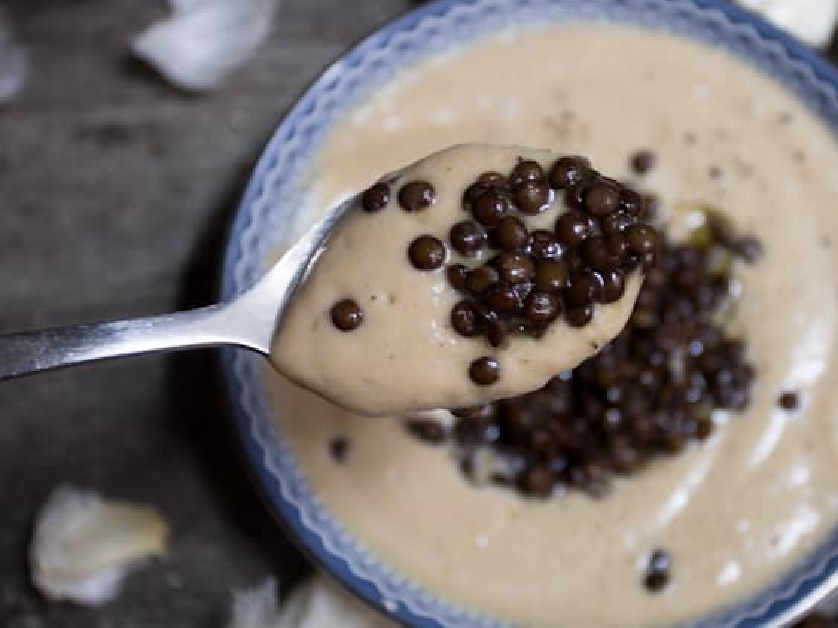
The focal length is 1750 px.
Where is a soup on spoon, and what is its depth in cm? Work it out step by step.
Pixel: (465, 282)
Endpoints: (271, 359), (640, 210)
Apparent span = √((640 − 271)² + (359 − 210)²) = 398 px
True span ≈ 6.3 cm
Depth = focal length × true span / apparent span = 1750 × 6.3 / 398 = 27.7 cm
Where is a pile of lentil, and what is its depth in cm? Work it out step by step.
Pixel: (622, 384)
Endpoints: (480, 479), (756, 253)
Apparent span = √((756 − 480)² + (479 − 253)²) = 357 px
True span ≈ 6.9 cm
Depth = focal length × true span / apparent span = 1750 × 6.9 / 357 = 33.8 cm
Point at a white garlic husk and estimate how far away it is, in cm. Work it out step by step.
Pixel: (91, 545)
Endpoints: (29, 564), (164, 520)
Apparent span = √((164 − 29)² + (564 − 520)²) = 142 px
True span ≈ 2.8 cm
Depth = focal length × true span / apparent span = 1750 × 2.8 / 142 = 34.5 cm
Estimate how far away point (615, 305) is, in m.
0.278
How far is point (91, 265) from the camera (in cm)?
35.5
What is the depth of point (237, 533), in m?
0.352
